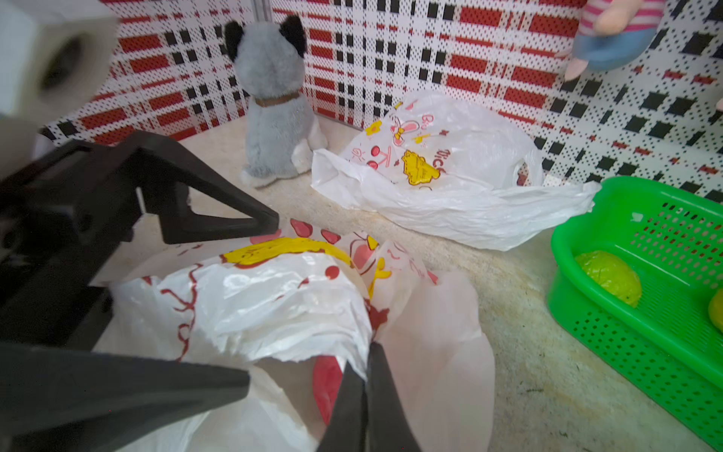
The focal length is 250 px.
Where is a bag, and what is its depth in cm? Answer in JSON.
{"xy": [433, 165], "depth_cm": 43.0}
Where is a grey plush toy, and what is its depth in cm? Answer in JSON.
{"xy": [267, 48], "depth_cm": 38.8}
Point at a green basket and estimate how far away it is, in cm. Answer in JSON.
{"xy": [649, 222], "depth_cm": 35.9}
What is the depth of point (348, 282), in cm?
9.8
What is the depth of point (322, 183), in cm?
44.7
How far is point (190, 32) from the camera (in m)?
0.549
